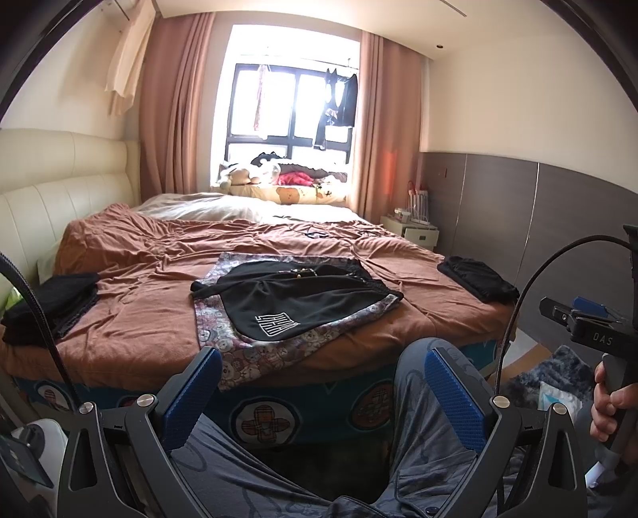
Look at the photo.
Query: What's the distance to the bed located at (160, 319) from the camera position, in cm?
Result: It's about 46 cm away.
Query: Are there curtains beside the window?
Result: Yes, there are.
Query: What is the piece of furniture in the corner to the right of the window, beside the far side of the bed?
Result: A nightstand
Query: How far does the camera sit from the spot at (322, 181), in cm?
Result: About 212 cm.
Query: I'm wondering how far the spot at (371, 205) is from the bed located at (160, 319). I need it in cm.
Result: Best guess: 191 cm.
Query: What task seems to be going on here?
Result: Someone seems to be folding clothes on a bed using hand-held grippers.
